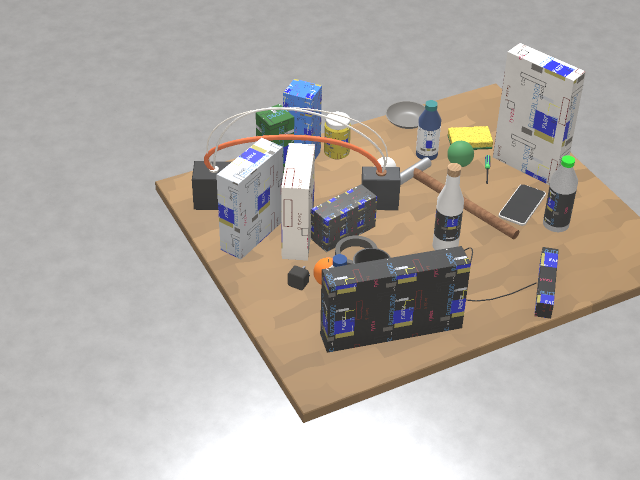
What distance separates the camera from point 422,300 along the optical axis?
2464 millimetres

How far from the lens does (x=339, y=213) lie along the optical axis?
8.825 ft

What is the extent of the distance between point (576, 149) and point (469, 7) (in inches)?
40.77

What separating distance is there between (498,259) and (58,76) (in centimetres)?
247.3

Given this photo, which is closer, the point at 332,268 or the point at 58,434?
the point at 332,268

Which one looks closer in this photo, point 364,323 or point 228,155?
point 364,323

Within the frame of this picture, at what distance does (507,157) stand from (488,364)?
798 millimetres

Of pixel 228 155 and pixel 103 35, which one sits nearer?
pixel 228 155

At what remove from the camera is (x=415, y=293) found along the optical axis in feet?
8.021

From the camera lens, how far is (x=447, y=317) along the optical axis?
2.519m

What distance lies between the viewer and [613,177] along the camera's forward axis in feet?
13.801

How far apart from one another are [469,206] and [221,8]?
98.33 inches

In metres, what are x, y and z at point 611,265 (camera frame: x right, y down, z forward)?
(0.665, 0.058, 2.713)

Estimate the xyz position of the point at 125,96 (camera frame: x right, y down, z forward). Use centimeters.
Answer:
(-74.1, -54.7, 453.1)

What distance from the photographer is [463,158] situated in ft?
9.621

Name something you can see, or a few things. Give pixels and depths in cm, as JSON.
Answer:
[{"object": "bottle", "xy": [561, 196], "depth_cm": 272.5}, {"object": "plug", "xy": [298, 277], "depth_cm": 261.0}]

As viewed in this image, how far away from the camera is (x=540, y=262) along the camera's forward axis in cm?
267.9

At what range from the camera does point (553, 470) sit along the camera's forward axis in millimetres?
3238
